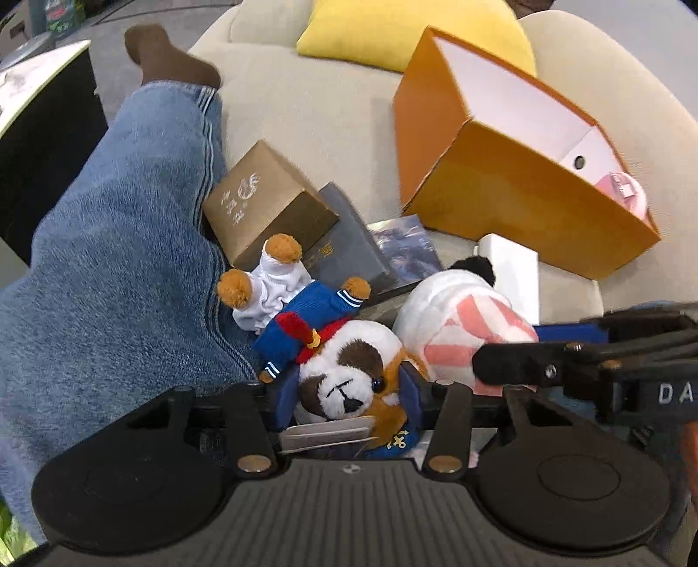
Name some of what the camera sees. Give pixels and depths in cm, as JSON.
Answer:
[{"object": "white flat box", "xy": [515, 271], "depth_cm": 25.1}, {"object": "beige sofa", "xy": [305, 109], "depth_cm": 29.1}, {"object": "open orange box", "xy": [523, 201], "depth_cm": 22.6}, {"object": "picture card", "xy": [405, 248], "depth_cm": 24.1}, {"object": "yellow cushion", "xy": [392, 31], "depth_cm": 35.6}, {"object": "brown carton", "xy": [266, 204], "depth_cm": 14.7}]

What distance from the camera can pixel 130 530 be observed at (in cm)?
3.4

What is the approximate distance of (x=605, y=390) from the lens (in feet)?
0.26

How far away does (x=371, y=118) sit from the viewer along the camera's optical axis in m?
0.30

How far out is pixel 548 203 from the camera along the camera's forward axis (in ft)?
0.73

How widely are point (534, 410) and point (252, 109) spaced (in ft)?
1.08

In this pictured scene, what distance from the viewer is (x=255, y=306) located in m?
0.13

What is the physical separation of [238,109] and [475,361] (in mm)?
304

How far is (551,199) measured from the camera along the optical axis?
21.7 centimetres

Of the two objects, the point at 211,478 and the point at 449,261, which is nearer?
the point at 211,478

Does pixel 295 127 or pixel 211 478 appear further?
pixel 295 127

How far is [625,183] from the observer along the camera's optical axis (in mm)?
265

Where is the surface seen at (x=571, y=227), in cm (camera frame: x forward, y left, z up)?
(24.2, -19.5, 5.9)

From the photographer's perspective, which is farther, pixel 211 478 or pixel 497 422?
pixel 497 422

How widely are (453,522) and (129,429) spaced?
7.4 centimetres

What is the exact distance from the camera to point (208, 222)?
0.17 meters

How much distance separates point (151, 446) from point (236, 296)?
0.07m

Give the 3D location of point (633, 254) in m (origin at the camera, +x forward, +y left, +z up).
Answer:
(0.254, -0.302, 0.042)
